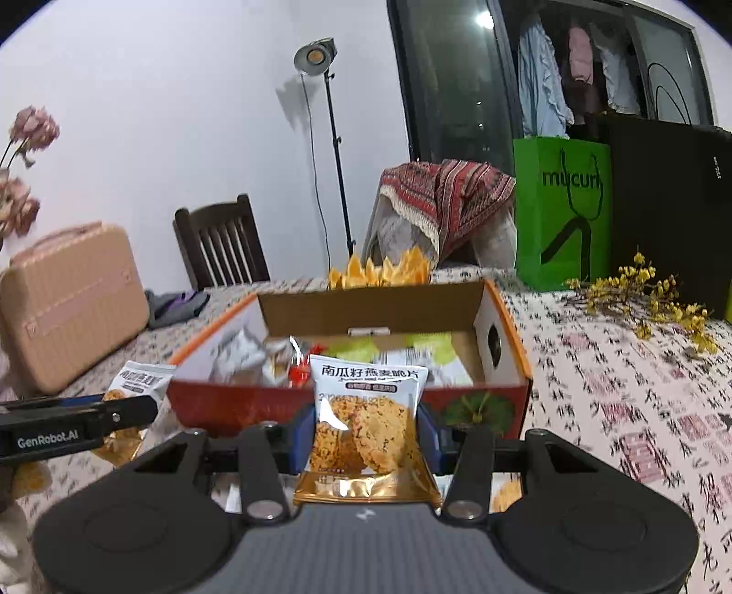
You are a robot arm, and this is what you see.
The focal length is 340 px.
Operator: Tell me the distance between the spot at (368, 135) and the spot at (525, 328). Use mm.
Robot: 1636 mm
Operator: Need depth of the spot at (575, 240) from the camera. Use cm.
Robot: 49.8 cm
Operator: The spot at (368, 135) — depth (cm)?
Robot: 165.2 cm
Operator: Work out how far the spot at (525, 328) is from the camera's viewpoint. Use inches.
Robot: 16.9 in
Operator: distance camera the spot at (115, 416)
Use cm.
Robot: 13.9 cm
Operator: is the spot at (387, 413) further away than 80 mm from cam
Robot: yes
